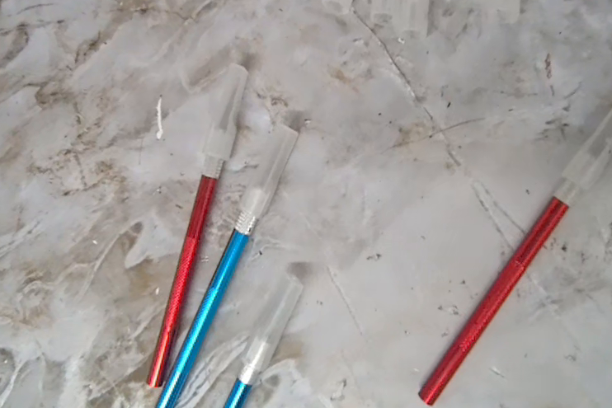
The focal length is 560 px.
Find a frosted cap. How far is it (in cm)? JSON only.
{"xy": [276, 311], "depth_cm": 23.7}
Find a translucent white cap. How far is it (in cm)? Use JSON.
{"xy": [590, 161], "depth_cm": 21.6}
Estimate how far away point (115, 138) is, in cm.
27.2
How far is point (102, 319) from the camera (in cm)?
26.9
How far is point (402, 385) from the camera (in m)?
0.236
